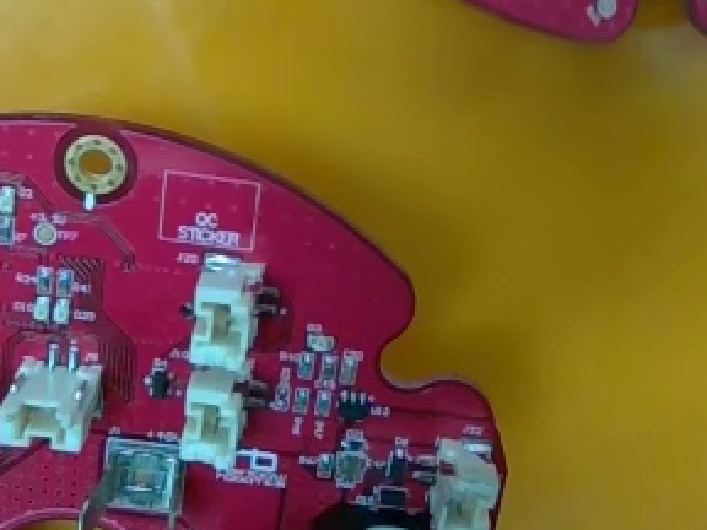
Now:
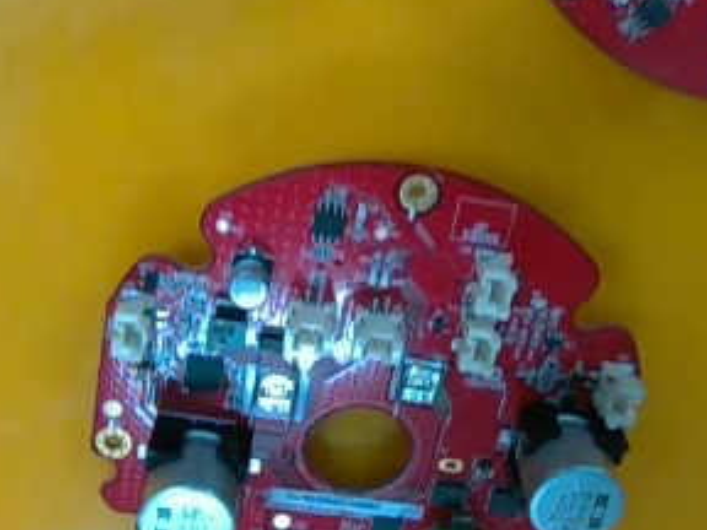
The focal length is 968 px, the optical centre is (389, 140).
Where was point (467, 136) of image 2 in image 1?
[242, 119]
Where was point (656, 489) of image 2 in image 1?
out of view
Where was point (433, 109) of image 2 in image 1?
[187, 80]
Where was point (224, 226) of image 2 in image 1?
out of view
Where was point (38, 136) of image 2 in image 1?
out of view
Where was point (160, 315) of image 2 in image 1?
out of view
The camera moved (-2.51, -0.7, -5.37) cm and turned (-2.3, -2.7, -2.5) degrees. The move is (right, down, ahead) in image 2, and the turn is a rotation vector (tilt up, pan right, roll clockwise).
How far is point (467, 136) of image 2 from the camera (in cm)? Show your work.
In image 1: (242, 119)
Lens distortion: small
With the camera's turn undone = (242, 119) rotated by (2.3, 2.7, 2.5) degrees = (290, 75)
Parallax in x = 290 − 467 = -177 px
Pixels from centre = 290 − 389 = -99 px
Depth = (focal length × move right − pixels from centre × move ahead) / parallax = (968 × (-2.51) − (-99) × (-5.37)) / (-177) = (-2429.68 − 531.63) / (-177) = -2961.31 / (-177) = 16.7 cm
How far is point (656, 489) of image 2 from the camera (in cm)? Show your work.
In image 1: out of view, so can't triangulate
Depth ≈ 18.4 cm
